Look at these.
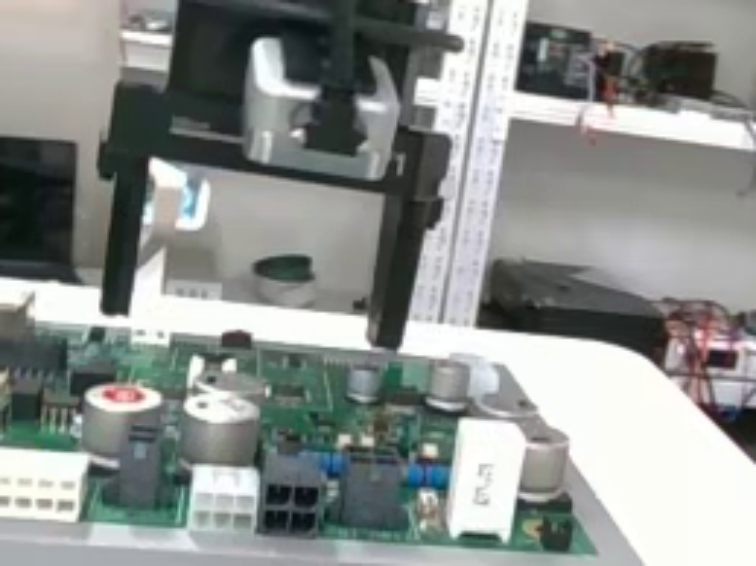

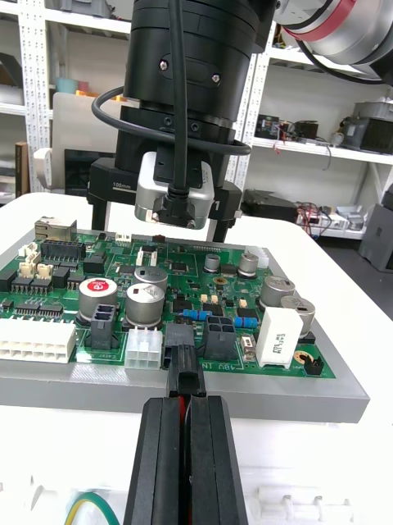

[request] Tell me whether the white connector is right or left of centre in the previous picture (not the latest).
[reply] Left
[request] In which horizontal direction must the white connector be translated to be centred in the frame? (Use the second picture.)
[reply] Right
